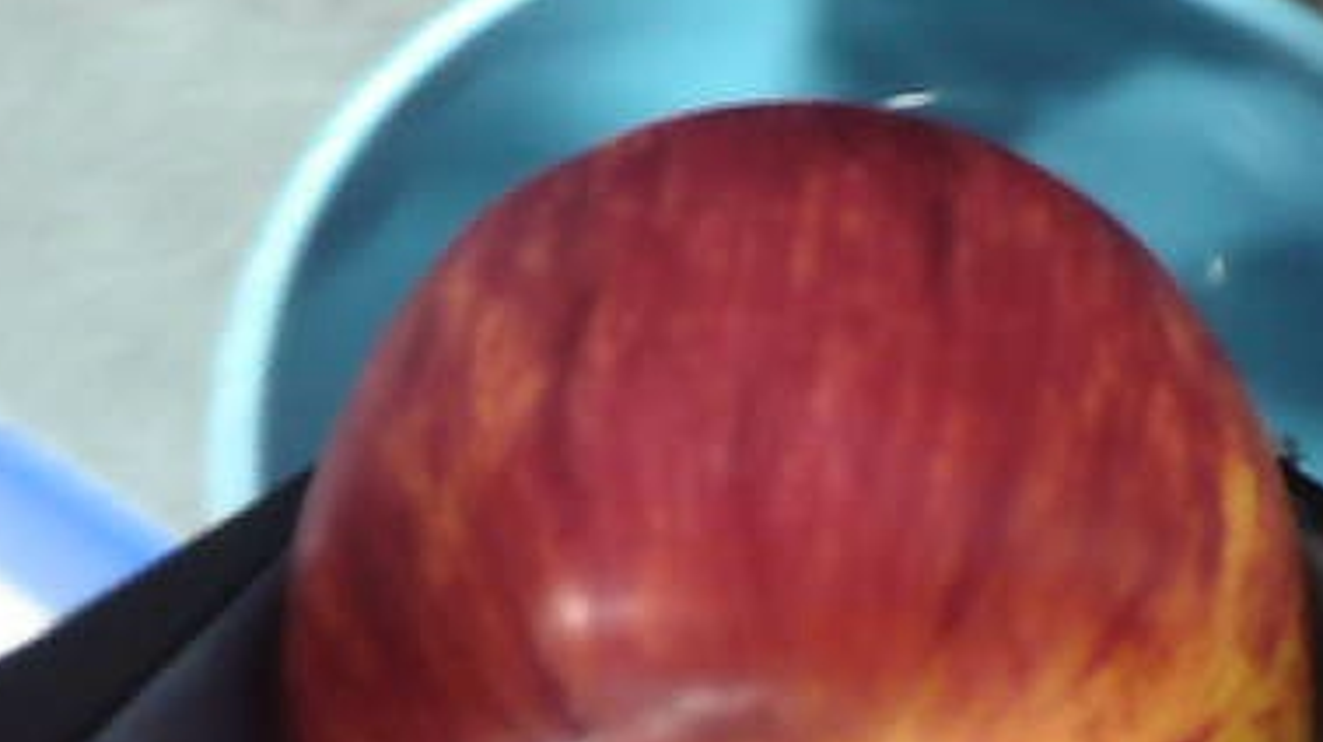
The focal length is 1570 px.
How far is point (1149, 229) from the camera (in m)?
0.17
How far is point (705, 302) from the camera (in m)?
0.09
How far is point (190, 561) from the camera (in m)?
0.11
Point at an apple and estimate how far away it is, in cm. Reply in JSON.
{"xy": [796, 516], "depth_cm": 8.5}
